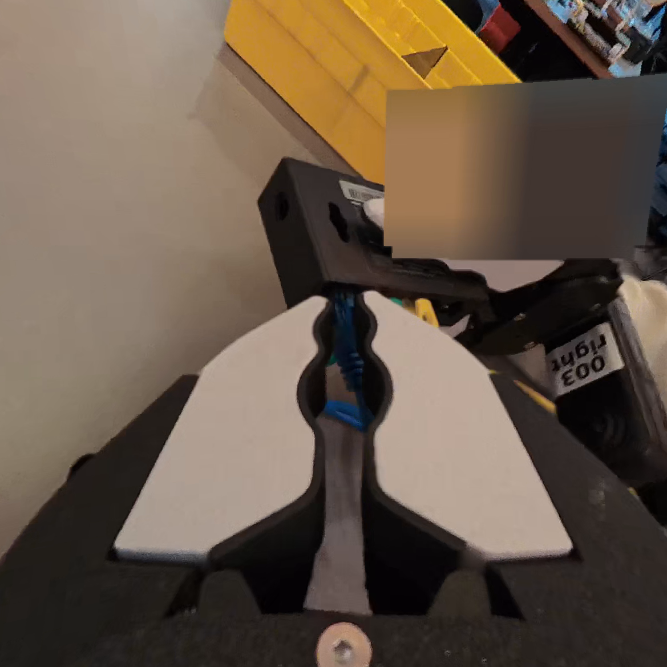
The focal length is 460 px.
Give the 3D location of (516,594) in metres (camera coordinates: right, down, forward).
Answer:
(0.023, 0.033, 0.057)

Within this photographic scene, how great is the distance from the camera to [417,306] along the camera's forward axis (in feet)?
0.529

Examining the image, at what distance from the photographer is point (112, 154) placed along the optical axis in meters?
0.292

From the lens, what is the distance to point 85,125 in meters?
0.293

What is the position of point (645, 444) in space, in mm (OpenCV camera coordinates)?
(129, 46, 185)

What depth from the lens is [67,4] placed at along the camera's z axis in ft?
1.122

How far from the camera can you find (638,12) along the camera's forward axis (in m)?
2.140

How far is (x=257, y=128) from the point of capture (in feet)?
1.253

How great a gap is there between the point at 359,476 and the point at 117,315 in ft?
0.510

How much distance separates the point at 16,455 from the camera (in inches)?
7.43

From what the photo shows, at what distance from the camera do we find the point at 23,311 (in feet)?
0.716

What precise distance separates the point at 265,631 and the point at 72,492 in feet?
0.130

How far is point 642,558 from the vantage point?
60 millimetres

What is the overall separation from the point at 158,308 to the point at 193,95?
20.4 centimetres

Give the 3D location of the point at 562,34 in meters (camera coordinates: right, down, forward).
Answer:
(0.697, -0.905, 1.369)
